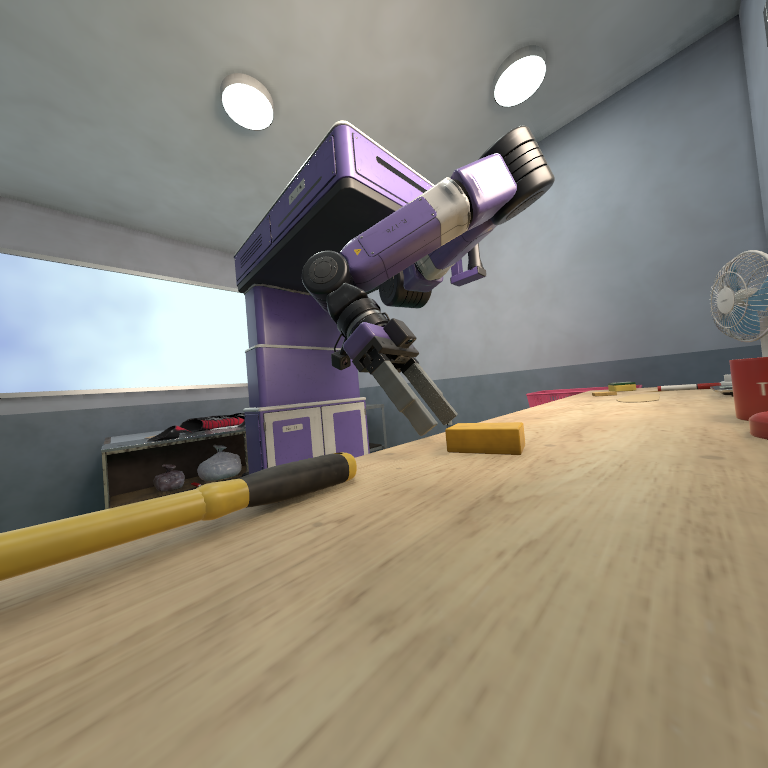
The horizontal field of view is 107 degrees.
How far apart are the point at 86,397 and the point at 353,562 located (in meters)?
3.540

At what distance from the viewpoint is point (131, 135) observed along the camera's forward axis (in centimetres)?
186.8

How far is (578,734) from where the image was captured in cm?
6.2

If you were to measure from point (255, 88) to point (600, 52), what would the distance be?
1.978 metres

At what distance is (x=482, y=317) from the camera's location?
259.4 centimetres

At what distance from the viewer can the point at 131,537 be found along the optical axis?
14.4cm

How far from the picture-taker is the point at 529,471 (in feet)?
0.792

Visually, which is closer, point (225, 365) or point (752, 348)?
point (752, 348)

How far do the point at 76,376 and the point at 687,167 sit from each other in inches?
184.45

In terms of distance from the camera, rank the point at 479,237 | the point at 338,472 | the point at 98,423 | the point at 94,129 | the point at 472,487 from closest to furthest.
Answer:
1. the point at 472,487
2. the point at 338,472
3. the point at 479,237
4. the point at 94,129
5. the point at 98,423

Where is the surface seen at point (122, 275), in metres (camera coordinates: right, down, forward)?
(-2.525, -1.048, 2.739)

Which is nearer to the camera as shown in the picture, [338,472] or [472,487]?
[472,487]

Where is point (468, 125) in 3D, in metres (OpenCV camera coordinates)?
(0.598, -1.830, 2.008)

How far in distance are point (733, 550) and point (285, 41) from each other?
234.3 centimetres

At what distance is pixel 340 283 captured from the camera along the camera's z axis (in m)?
0.404

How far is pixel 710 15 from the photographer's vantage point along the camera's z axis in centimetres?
149.4

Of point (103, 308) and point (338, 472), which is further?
point (103, 308)

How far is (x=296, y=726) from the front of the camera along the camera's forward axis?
0.069 meters

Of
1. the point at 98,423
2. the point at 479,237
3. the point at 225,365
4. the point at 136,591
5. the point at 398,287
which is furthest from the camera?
the point at 225,365

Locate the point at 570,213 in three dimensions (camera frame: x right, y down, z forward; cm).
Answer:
(136.3, -124.6, 207.2)

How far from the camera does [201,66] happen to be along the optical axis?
152.3 centimetres

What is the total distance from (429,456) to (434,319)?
279.8cm

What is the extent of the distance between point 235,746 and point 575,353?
8.221ft
